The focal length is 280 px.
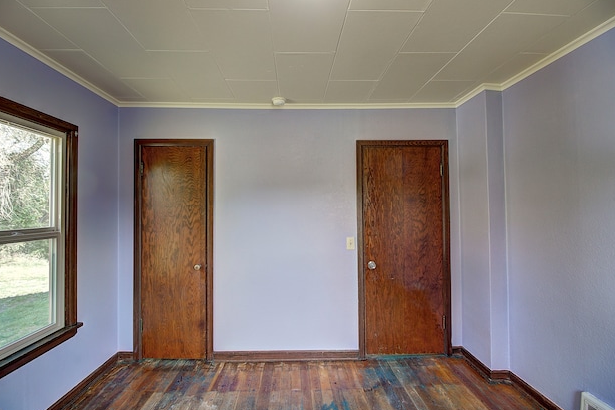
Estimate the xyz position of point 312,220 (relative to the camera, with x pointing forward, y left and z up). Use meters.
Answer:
(2.66, -0.05, -0.15)

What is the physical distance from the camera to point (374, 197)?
2.68 meters

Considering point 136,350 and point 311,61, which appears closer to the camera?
point 311,61

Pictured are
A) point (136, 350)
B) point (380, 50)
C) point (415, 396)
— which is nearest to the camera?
point (380, 50)

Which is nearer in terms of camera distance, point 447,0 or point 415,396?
point 447,0

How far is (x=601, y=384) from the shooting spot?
1643mm

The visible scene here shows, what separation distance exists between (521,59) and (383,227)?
5.24 ft

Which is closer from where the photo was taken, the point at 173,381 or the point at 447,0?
the point at 447,0

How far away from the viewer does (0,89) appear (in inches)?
61.2

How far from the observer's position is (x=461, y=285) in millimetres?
2674

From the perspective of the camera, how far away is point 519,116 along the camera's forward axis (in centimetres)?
218

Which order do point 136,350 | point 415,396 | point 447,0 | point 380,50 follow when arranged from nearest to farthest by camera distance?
point 447,0 < point 380,50 < point 415,396 < point 136,350

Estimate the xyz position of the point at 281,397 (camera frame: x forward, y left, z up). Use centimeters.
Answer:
(209, 20, -144)

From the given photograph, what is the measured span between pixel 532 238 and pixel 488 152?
0.75 meters

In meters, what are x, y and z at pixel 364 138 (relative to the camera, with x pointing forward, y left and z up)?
(2.71, -0.55, 0.64)

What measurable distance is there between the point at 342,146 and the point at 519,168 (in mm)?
1419

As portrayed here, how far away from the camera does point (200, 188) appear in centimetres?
260

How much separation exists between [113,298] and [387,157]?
2.84 meters

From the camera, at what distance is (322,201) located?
105 inches

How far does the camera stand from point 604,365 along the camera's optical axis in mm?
1629

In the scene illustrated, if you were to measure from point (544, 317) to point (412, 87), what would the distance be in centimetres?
197

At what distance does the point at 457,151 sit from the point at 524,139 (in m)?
0.61

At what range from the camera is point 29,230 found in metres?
1.78
